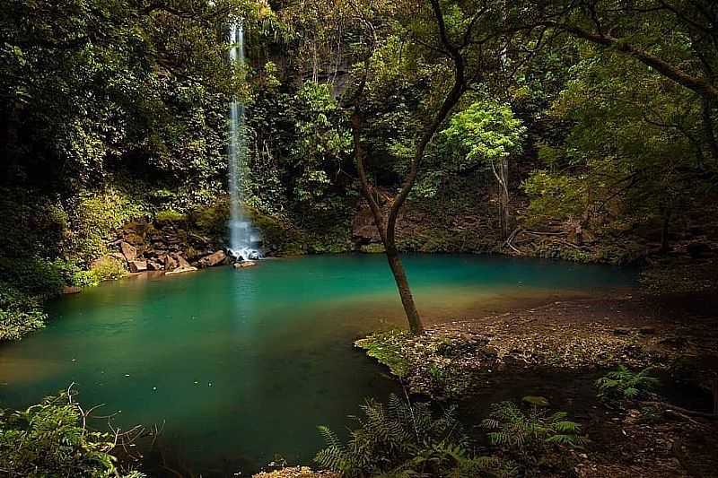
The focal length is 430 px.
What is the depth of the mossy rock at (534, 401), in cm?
407.8
